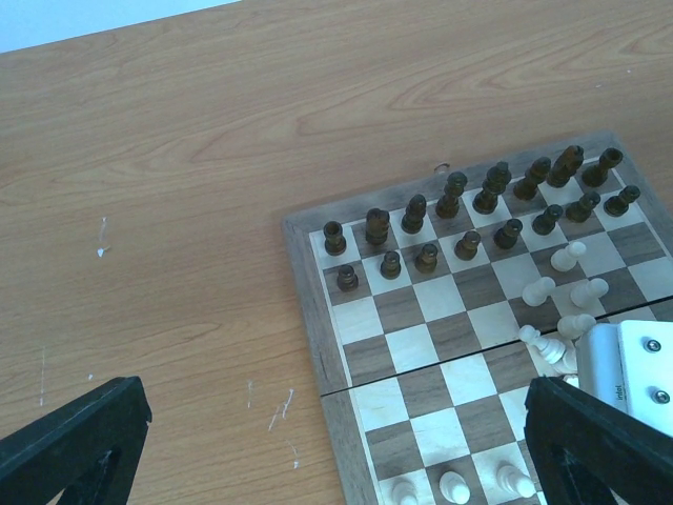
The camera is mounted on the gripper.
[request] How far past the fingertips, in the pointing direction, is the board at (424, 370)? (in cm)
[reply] Approximately 14.9 cm.
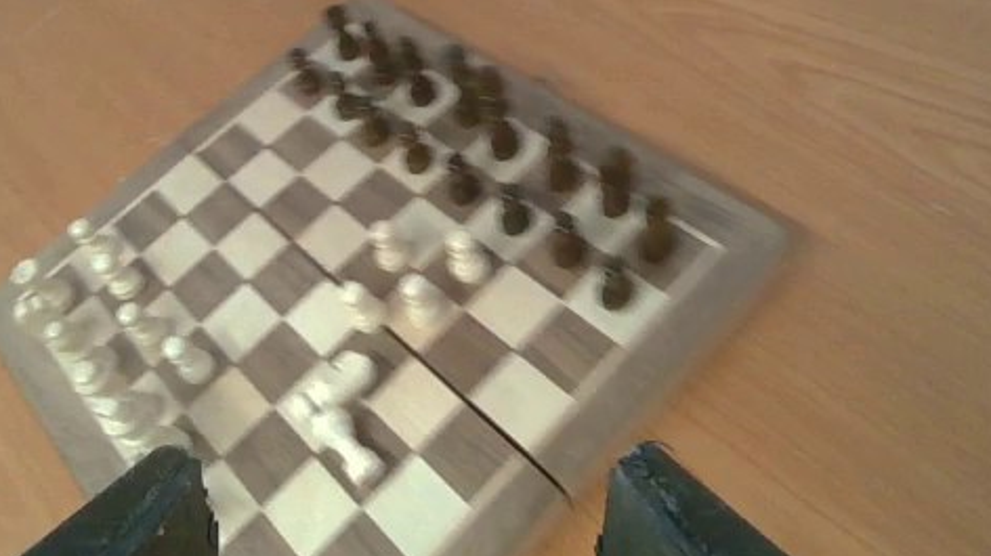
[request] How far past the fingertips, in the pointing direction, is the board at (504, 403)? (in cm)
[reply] Approximately 19.0 cm.
